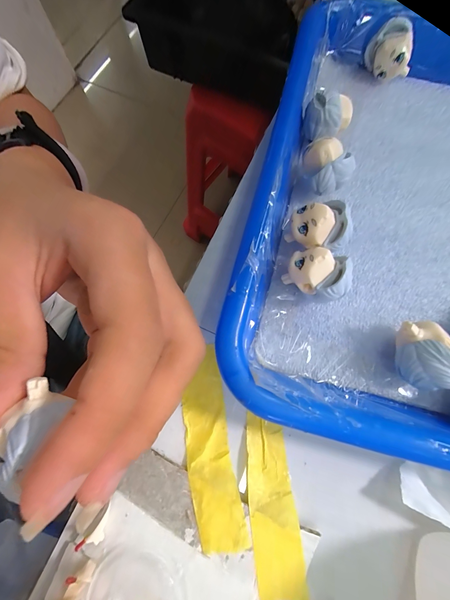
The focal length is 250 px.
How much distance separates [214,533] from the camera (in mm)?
102

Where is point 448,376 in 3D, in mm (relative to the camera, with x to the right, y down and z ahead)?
(85, 29, 95)

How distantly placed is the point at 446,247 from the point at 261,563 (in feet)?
0.562

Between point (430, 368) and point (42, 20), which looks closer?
point (430, 368)

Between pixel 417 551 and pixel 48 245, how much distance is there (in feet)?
0.616

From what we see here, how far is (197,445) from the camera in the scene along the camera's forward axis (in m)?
0.113

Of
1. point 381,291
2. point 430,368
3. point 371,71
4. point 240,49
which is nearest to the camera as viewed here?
point 430,368

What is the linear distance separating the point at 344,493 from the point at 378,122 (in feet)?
0.646

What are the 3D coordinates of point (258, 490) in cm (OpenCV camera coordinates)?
(1.5, 8.3, 10.7)

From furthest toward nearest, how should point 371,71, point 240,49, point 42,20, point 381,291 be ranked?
point 42,20
point 240,49
point 371,71
point 381,291

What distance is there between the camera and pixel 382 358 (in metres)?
0.117

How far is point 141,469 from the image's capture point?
0.358ft

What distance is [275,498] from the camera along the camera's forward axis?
4.24 inches

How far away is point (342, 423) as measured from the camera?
0.090m

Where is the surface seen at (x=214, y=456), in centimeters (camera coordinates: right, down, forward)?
(-0.5, 7.1, 11.3)

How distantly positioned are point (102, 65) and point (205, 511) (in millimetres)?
2348

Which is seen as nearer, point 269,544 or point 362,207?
point 269,544

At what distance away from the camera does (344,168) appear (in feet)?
0.384

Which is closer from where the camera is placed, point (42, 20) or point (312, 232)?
point (312, 232)

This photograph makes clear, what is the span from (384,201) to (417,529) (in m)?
0.153

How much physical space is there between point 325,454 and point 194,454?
60 millimetres

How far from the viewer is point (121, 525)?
101 millimetres

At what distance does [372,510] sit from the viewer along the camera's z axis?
0.109 m
